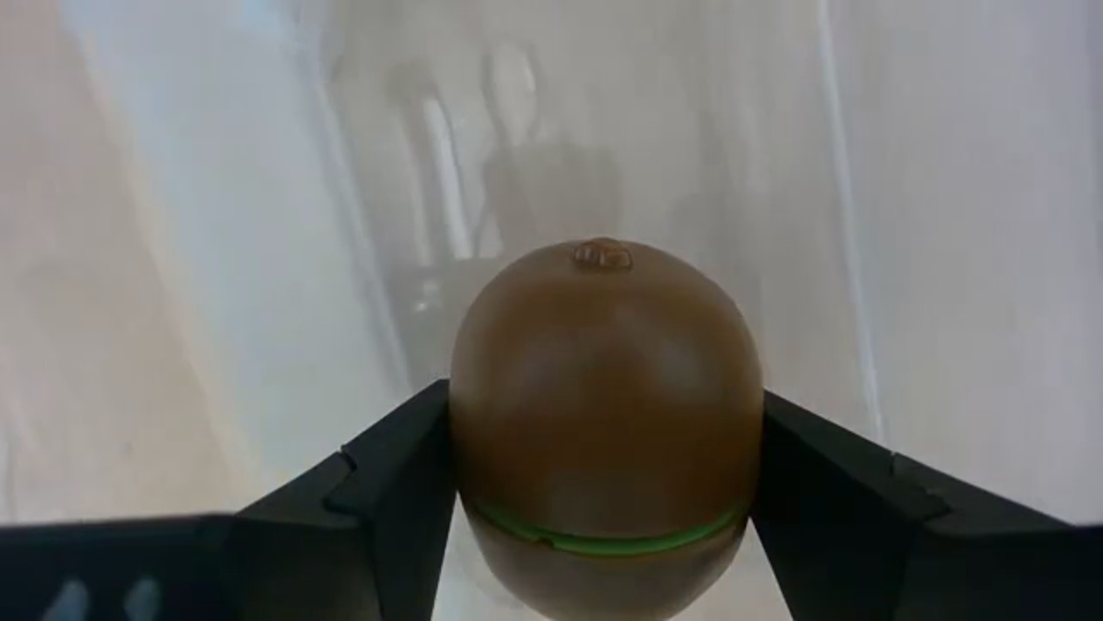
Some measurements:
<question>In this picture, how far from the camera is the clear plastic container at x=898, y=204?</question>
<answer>approximately 13.6 cm</answer>
